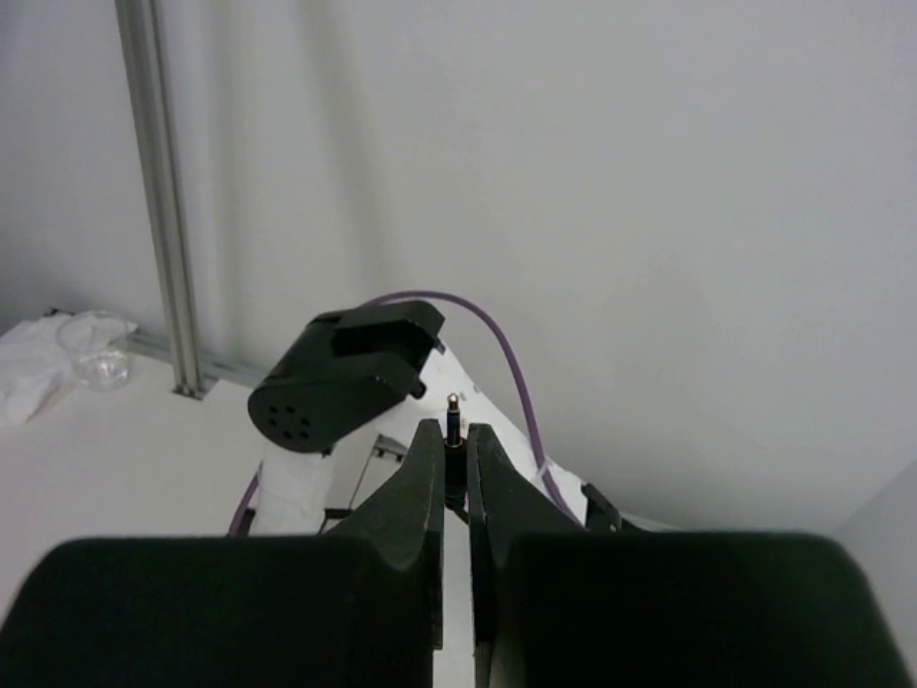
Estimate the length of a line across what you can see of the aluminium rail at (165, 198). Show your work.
Real span ≈ 4.0 cm
Edges: (146, 201), (181, 196)
Span in pixels = √((181 - 146)² + (201 - 196)²) = 35 px
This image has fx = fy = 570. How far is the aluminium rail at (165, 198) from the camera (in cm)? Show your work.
Distance = focal length × real span / span in pixels = 570 × 4.0 / 35 = 65.1 cm
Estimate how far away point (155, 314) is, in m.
0.914
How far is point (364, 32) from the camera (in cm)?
59.0
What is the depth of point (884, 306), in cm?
68.9
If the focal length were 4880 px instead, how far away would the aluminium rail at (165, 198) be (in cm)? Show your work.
Distance = focal length × real span / span in pixels = 4880 × 4.0 / 35 = 557.7 cm
